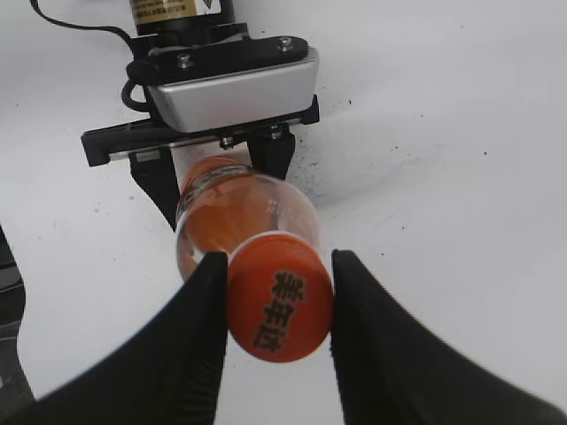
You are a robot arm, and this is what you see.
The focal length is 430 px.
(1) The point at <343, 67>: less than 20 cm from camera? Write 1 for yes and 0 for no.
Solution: 0
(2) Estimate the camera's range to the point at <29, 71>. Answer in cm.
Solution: The camera sees the point at <29, 71> at a depth of 31.0 cm.
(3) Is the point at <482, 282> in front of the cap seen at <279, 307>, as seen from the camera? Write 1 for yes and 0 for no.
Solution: 0
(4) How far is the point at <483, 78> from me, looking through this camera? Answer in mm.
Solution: From where the picture was taken, the point at <483, 78> is about 363 mm away.
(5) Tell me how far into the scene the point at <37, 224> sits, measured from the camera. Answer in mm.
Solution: The point at <37, 224> appears at a camera distance of 324 mm.
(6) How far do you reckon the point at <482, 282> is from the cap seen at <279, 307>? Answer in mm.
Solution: From the point at <482, 282> to the cap seen at <279, 307> it is 334 mm.
